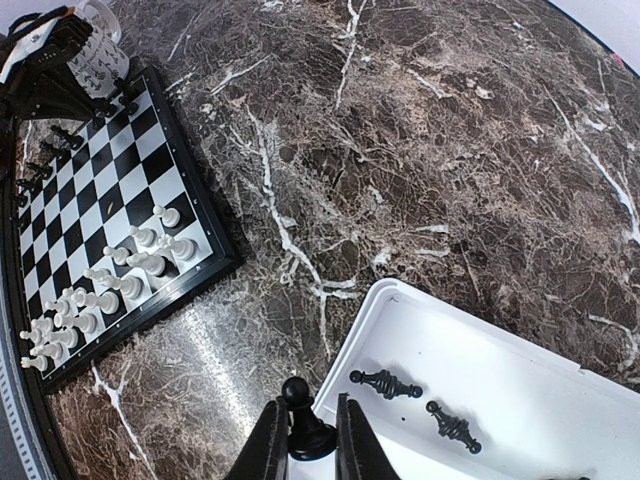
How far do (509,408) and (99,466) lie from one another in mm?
361

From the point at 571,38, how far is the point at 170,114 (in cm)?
41.3

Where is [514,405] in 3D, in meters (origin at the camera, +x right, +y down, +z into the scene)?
(0.132, 0.106, 0.177)

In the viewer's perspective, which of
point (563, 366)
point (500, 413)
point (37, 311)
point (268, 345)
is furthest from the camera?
point (37, 311)

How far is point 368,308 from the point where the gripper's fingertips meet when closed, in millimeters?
99

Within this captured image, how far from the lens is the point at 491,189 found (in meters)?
0.22

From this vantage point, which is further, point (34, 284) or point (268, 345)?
point (34, 284)

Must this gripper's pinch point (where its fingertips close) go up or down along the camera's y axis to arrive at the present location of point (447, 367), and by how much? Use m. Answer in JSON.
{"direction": "down", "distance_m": 0.029}

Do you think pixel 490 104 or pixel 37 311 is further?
pixel 37 311

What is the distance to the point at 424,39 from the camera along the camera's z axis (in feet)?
0.89

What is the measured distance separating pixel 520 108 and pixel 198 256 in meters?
0.28

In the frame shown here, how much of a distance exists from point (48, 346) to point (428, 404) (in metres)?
0.34

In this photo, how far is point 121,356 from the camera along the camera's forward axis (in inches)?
10.45

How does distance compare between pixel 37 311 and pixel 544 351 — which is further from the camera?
pixel 37 311

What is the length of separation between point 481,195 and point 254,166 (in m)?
0.18

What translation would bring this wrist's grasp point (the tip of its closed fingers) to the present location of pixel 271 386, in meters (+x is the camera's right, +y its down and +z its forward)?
(-0.028, 0.051, 0.133)

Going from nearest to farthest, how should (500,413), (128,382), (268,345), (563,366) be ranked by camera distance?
(563,366) < (500,413) < (268,345) < (128,382)

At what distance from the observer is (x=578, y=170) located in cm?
20.6

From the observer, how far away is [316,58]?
0.29 m

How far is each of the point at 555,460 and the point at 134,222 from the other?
0.38 m

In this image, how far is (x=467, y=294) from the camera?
209mm

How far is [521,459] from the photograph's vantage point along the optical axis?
164 mm

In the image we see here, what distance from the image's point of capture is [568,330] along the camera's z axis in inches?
7.19

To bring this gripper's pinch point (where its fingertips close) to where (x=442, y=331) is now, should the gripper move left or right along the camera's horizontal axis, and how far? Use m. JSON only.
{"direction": "right", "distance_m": 0.084}

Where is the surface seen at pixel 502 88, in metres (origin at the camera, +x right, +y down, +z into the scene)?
(0.162, -0.128, 0.239)

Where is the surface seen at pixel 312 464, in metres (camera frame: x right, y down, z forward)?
(0.001, 0.062, 0.081)

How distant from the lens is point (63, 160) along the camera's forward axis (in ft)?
1.12
